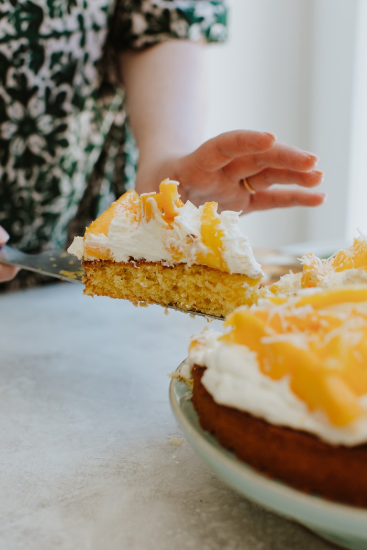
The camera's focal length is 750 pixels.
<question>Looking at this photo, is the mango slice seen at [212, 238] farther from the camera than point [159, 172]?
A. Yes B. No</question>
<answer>B.</answer>
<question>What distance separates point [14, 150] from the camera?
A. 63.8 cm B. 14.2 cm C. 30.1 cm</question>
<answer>A.</answer>
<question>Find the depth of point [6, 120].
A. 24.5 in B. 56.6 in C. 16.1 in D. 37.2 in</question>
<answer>A.</answer>
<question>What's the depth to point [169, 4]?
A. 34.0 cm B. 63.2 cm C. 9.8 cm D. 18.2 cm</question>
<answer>B.</answer>
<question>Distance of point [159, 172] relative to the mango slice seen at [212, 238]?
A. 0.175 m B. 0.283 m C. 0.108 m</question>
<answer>A.</answer>
